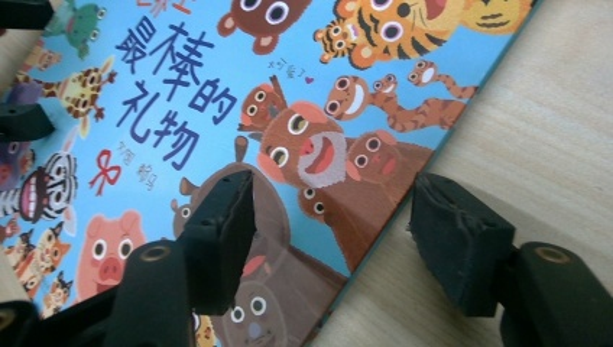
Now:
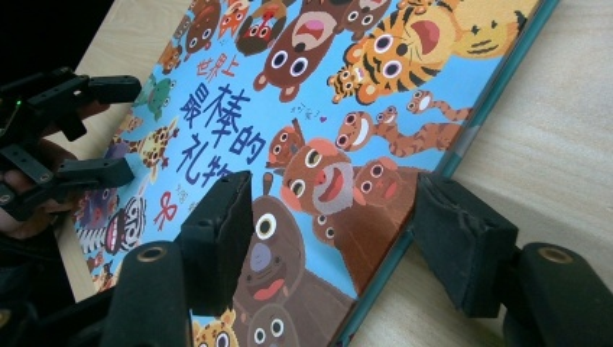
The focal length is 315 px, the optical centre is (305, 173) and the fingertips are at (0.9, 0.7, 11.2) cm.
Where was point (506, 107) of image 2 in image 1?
[505, 77]
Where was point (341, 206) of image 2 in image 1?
[332, 179]
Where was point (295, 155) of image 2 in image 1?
[275, 119]
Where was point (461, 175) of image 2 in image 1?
[453, 147]
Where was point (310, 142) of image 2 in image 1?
[293, 105]
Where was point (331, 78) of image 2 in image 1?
[319, 32]
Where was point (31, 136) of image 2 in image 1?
out of view
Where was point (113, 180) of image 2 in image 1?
[25, 132]
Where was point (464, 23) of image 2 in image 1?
out of view
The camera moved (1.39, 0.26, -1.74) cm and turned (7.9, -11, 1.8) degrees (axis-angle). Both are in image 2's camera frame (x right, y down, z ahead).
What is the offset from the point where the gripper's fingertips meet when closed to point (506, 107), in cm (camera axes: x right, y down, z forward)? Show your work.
In image 1: (505, 77)
Lens distortion: small
Without the rotation = (505, 77) rotated by (-7.9, 11, -1.8) degrees = (590, 104)
Disparity in x = 590 - 506 = 84 px
Pixels from centre = 590 - 305 = 285 px
Depth = (focal length * move right - pixels from centre * move ahead) / disparity = (315 * 1.39 - 285 * (-1.74)) / 84 = (437.85 - (-495.9)) / 84 = 933.75 / 84 = 11.1 cm
Right of the camera = (x - centre x) * depth / focal length = (506 - 305) * 11.1 / 315 = 7.1 cm
Down from the camera = (y - centre y) * depth / focal length = (107 - 173) * 11.1 / 315 = -2.3 cm
From the fingertips = (right, down, depth) - fingertips = (7.1, -2.3, 11.1) - (0.9, 0.7, 11.2) = (6.2, -3.0, -0.1) cm
Would closing now pinch that exact spot? no
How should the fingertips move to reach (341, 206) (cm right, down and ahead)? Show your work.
In image 1: (332, 179)
Lens distortion: small
Without the rotation = (332, 179) rotated by (-7.9, 11, -1.8) degrees = (396, 222)
Disparity in x = 396 - 341 = 55 px
Pixels from centre = 396 - 305 = 91 px
Depth = (focal length * move right - pixels from centre * move ahead) / disparity = (315 * 1.39 - 91 * (-1.74)) / 55 = (437.85 - (-158.34)) / 55 = 596.19 / 55 = 10.8 cm
Right of the camera = (x - centre x) * depth / focal length = (341 - 305) * 10.8 / 315 = 1.2 cm
Down from the camera = (y - centre y) * depth / focal length = (206 - 173) * 10.8 / 315 = 1.1 cm
From the fingertips = (right, down, depth) - fingertips = (1.2, 1.1, 10.8) - (0.9, 0.7, 11.2) = (0.3, 0.4, -0.4) cm
Would closing now pinch that exact spot? yes
